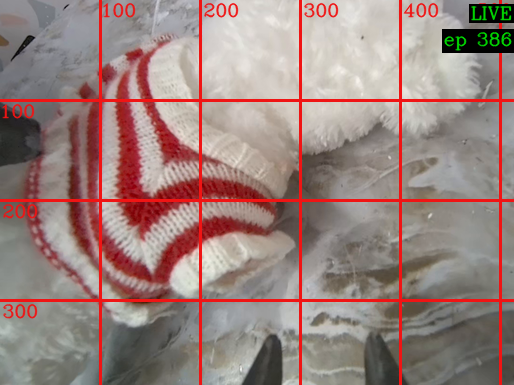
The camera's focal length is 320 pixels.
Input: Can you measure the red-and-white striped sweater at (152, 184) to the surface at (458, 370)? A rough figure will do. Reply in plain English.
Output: Looks like 14 cm.
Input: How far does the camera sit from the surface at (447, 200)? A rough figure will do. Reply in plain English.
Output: It's roughly 15 cm from the lens.
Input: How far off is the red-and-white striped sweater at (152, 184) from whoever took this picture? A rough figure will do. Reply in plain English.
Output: 13 cm, roughly.
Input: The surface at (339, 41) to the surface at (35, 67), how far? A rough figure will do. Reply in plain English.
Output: Estimated: 50 cm.
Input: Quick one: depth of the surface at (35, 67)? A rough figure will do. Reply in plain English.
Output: The depth is 49 cm.
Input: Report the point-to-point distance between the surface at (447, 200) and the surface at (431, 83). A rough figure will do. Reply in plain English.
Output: They're about 6 cm apart.
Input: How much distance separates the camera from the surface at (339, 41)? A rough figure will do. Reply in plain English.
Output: Somewhere near 13 cm.
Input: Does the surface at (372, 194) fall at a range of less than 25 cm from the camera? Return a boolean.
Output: true
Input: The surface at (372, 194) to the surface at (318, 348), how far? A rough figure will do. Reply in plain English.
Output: About 8 cm apart.
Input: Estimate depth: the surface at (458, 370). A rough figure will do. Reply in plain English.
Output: The depth is 12 cm.
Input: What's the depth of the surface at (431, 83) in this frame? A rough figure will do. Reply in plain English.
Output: 13 cm or so.
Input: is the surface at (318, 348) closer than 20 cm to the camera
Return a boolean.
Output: true
